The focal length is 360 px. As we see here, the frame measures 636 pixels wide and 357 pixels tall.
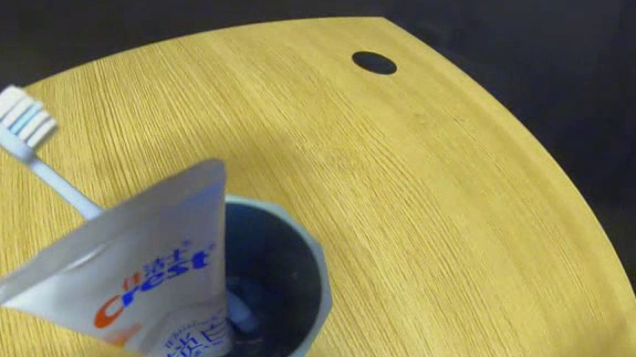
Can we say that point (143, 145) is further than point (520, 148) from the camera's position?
No

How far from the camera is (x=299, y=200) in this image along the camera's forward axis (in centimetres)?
31.8

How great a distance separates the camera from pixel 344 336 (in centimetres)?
24.4

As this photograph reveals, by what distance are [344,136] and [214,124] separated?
5.45 inches

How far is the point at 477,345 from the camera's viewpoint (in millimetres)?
257

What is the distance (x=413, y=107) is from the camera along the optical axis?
0.445 meters

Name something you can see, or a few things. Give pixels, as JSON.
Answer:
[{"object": "white bristled toothbrush", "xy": [20, 124]}, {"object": "pale blue plastic cup", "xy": [315, 294]}, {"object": "white squeezed toothpaste tube", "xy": [131, 279]}]

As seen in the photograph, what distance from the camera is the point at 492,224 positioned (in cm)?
35.1

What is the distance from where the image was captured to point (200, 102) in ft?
1.255

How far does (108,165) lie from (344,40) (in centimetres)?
39.0

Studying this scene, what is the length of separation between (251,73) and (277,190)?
0.200 meters

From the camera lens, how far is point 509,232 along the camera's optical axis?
1.144ft

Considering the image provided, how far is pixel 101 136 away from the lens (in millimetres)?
324

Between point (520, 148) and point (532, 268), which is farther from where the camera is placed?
point (520, 148)

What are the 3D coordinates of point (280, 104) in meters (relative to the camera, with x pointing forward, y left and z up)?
(0.401, 0.039, 0.098)

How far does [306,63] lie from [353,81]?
66mm

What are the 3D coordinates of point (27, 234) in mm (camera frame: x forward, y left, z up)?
(244, 267, -45)
